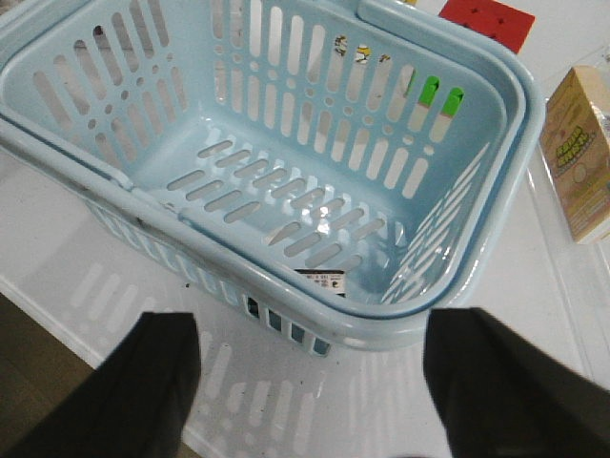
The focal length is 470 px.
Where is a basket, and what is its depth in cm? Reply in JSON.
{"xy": [257, 140], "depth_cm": 48.2}
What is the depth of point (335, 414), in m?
0.365
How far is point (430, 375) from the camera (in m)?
0.108
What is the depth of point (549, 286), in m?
0.435
